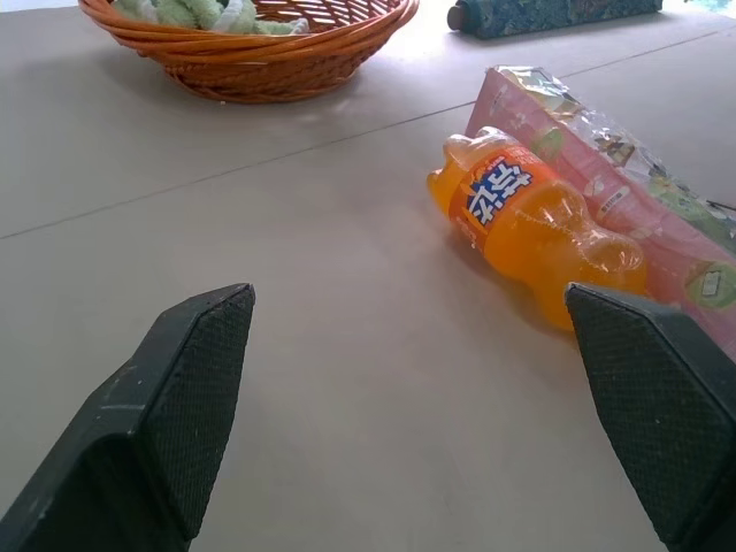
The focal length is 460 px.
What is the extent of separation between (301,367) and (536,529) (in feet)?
0.343

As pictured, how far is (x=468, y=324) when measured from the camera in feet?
0.706

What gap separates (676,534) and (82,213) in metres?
0.283

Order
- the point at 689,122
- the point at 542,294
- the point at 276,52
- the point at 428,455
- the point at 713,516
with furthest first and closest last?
the point at 689,122
the point at 276,52
the point at 542,294
the point at 428,455
the point at 713,516

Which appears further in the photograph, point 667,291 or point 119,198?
point 119,198

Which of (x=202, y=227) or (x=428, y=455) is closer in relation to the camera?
(x=428, y=455)

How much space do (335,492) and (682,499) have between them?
116mm

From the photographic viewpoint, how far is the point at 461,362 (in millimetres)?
200

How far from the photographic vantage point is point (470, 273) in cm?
24.0

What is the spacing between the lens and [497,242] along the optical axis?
0.219 meters

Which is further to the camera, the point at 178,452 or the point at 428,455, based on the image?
the point at 428,455

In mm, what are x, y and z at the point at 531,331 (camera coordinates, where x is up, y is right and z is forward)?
(-26, 78, 215)

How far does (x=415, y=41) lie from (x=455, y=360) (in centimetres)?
38.9

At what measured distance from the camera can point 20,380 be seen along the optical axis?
0.584 ft

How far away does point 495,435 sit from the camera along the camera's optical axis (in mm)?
177

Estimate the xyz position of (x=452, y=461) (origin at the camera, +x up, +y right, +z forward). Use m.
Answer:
(-0.068, 0.031, 0.168)

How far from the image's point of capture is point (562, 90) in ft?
0.908

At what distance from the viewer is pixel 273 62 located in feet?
0.990

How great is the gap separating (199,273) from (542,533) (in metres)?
0.182

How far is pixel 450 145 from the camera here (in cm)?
25.3

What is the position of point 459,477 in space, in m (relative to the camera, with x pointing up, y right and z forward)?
(-0.073, 0.033, 0.164)

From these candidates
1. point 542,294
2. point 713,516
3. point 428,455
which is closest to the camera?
point 713,516

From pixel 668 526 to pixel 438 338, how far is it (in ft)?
0.463
